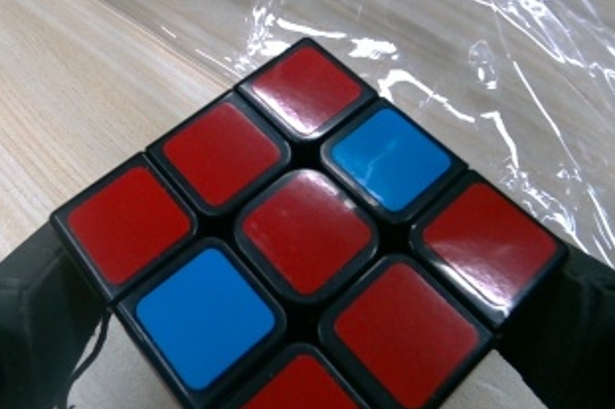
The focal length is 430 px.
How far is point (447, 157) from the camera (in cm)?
6.0
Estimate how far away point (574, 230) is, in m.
0.12
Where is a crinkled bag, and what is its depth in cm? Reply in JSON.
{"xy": [459, 48], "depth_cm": 15.4}
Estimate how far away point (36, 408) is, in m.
0.07
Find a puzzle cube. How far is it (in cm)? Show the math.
Pixel: (307, 242)
Opposite edges: (162, 136), (448, 394)
Size in pixels = sqrt((448 - 162)^2 + (394 - 136)^2) = 385 px
Physical size ≈ 5.0 cm
Depth = focal length * physical size / size in pixels = 430 * 5.0 / 385 = 5.6 cm
